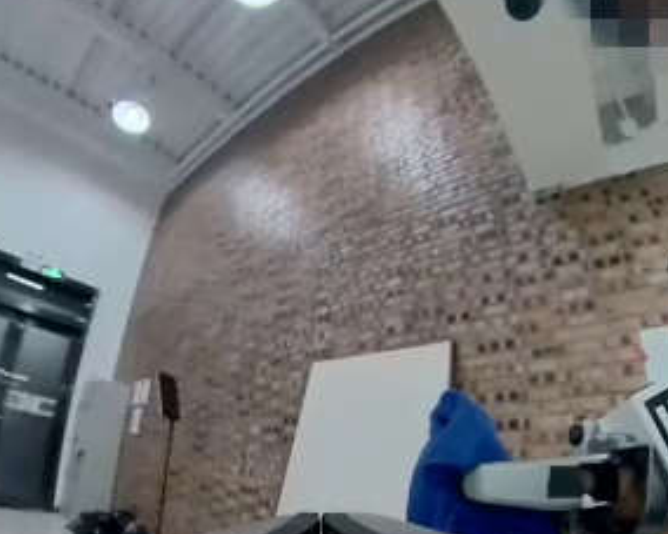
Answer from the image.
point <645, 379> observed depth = 111 cm
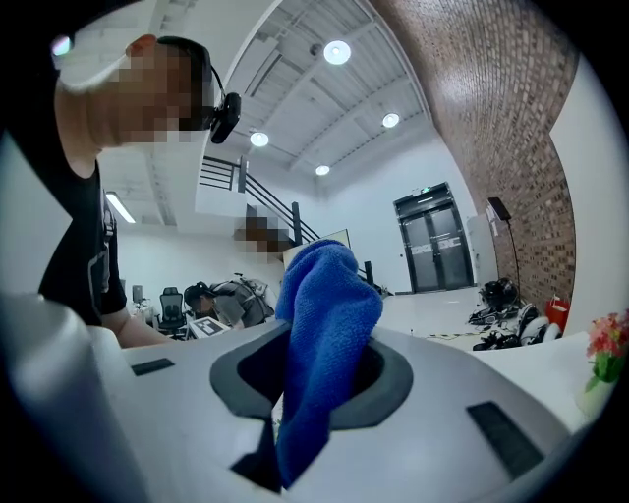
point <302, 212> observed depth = 611 cm
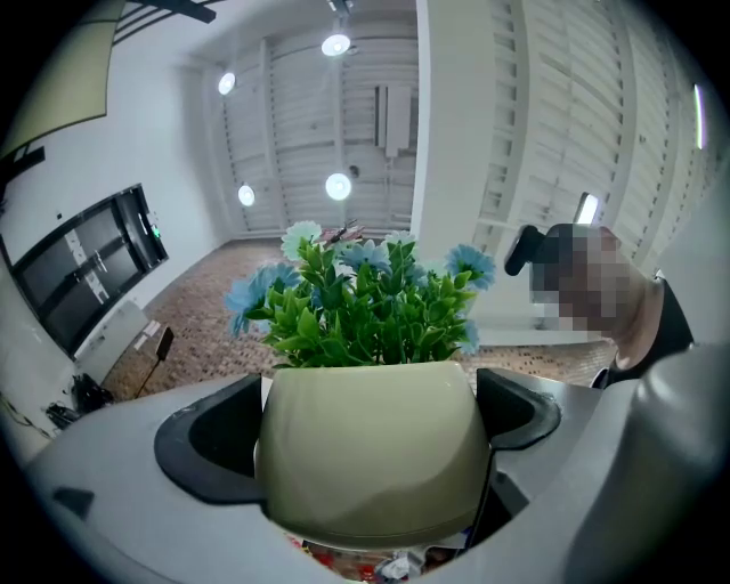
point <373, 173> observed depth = 391 cm
